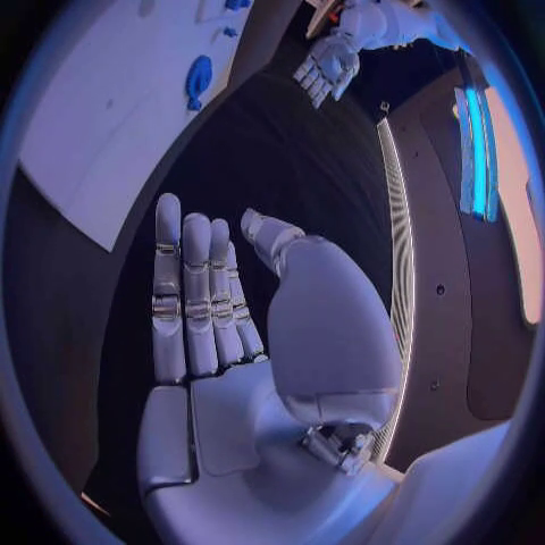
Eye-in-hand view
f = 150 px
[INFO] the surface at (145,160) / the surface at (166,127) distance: 5.4 centimetres
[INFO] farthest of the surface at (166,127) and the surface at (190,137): the surface at (190,137)
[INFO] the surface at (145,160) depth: 16.4 centimetres
